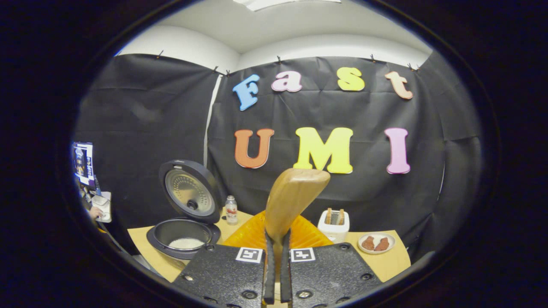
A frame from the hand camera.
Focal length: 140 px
What's the depth of point (250, 213) in this frame? In centimeters, please. 87.0 centimetres.
How much distance lies between point (197, 136) and point (254, 108), point to point? In centimeters, please. 51.1 centimetres.
Can you estimate how far point (258, 131) is from point (305, 236)? In centimeters, please. 89.9 centimetres.
Depth reading at point (197, 136)? In centimeters, please. 94.0 centimetres.
